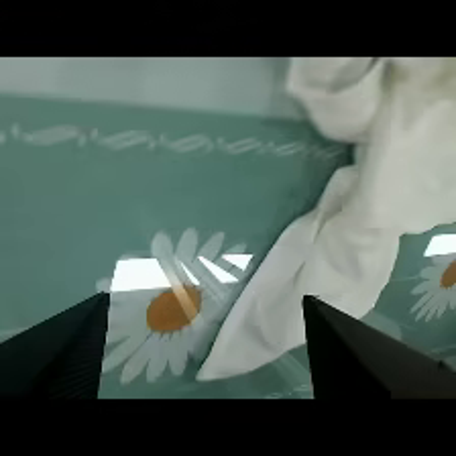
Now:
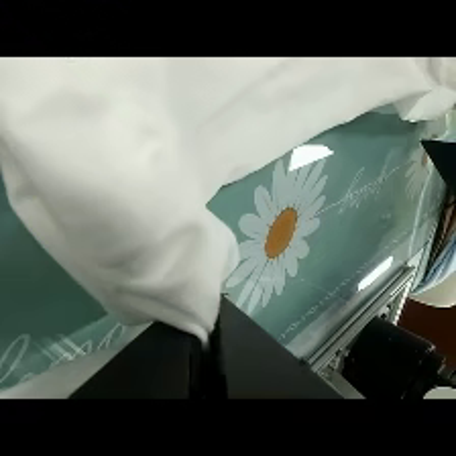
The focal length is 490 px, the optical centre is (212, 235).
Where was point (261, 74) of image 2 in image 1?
out of view
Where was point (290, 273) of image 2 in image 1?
[450, 305]
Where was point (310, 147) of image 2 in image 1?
out of view
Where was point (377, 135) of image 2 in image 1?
out of view
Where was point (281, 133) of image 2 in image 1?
out of view
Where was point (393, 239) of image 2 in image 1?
out of view
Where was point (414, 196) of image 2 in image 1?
out of view
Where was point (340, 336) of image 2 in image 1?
out of view
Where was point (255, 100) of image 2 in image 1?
out of view
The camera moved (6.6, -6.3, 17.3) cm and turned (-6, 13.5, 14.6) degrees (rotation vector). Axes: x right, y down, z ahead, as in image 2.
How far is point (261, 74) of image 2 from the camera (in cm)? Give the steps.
Same point in image 1: out of view, so can't triangulate
Estimated depth: about 24.4 cm
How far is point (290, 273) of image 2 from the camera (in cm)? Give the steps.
Same point in image 1: (450, 305)
Lens distortion: small
With the camera's turn undone = (450, 305) rotated by (6, -13.5, -14.6) degrees = (323, 207)
Shift in y = 207 - 273 = -66 px
Pixels from centre = 207 - 235 = -28 px
Depth = (focal length * move down - pixels from centre * move ahead) / shift = (490 * (-6.3) - (-28) * 17.3) / (-66) = (-3087 - (-484.4)) / (-66) = -2602.6 / (-66) = 39.4 cm
